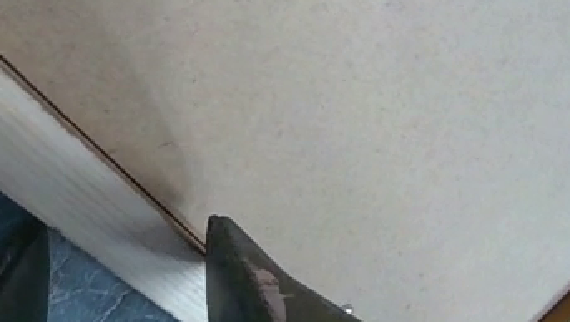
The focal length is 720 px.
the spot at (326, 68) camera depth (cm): 16.1
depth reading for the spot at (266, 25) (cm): 14.3
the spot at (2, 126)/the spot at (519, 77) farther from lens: spot at (519, 77)
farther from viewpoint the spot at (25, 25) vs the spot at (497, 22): spot at (497, 22)
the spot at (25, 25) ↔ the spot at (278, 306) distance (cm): 5.9
